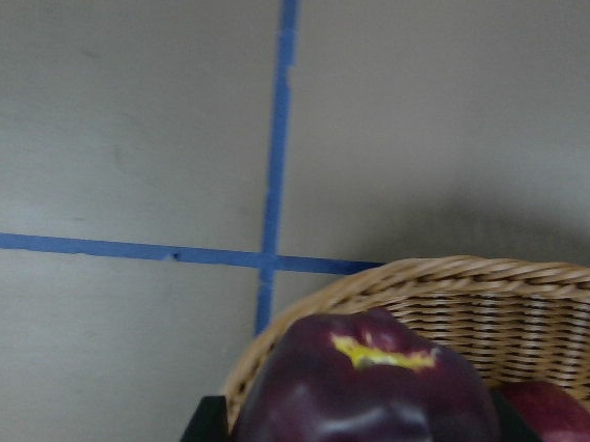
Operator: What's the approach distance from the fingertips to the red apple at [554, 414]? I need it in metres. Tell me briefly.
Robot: Around 0.117 metres to go.
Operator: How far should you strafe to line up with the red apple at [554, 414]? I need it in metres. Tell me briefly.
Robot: Close to 0.129 metres right.
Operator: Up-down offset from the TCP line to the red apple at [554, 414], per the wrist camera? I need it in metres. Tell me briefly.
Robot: 0.061 metres down in the tool frame.
